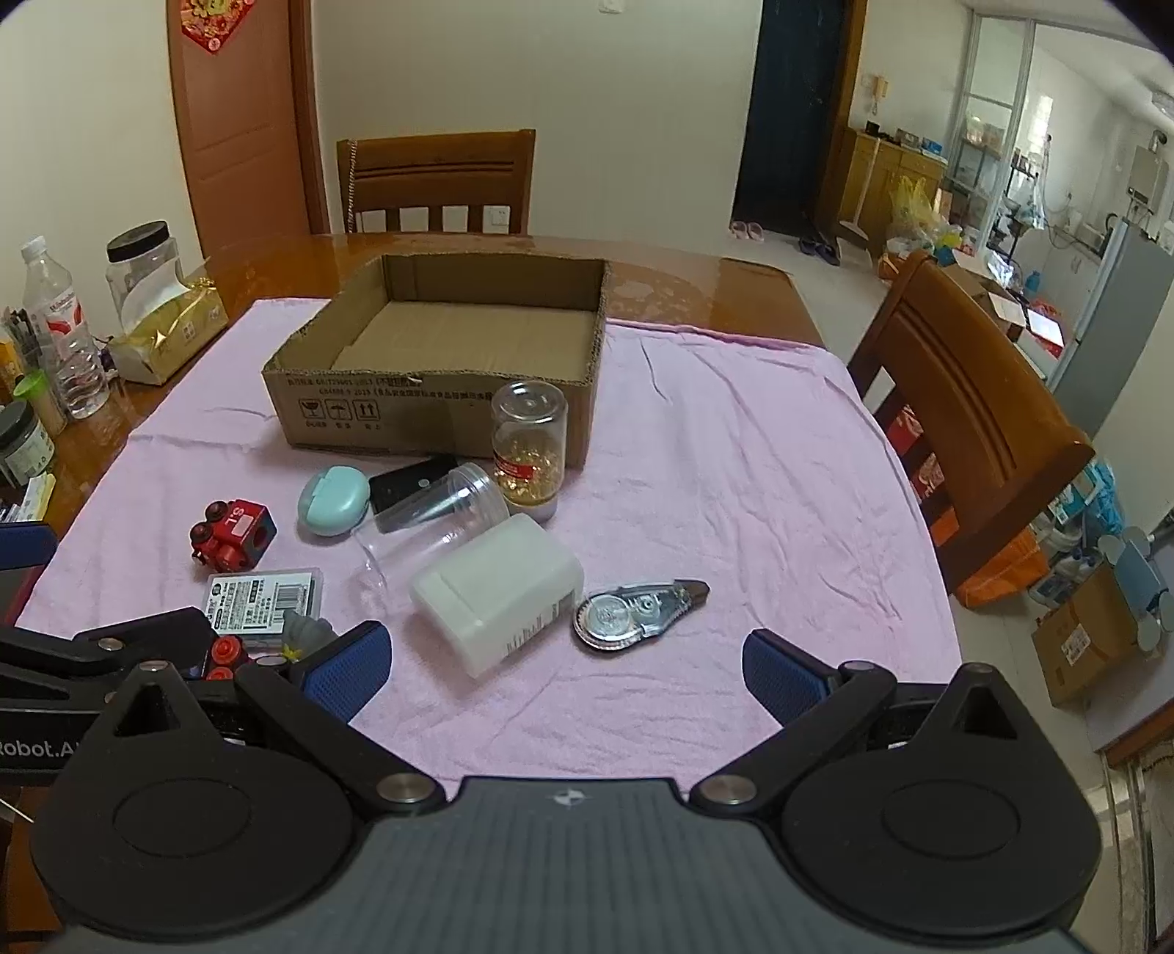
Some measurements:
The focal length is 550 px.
Question: Would light from a torch held at the white bottle at [500, 591] have to travel right or left across the picture to reach the card pack at [265, 595]?
(A) left
(B) right
Answer: (A)

Question: Is less or more of the red toy train at [232, 544] found on the photo's right half than on its left half?
(A) more
(B) less
Answer: (B)

Question: Which way should the card pack at [265, 595] be pushed to move it toward the middle of the photo, right or left?
(A) right
(B) left
Answer: (A)

Question: Compared with panning right, does panning the camera left carry less or more chance of the teal case at [334, 501] blocking the middle of the view?
(A) less
(B) more
Answer: (B)

Question: If the photo is rotated 180 degrees, on which side of the red toy train at [232, 544] does the white bottle at [500, 591] appear, right or left?
(A) left
(B) right
Answer: (A)

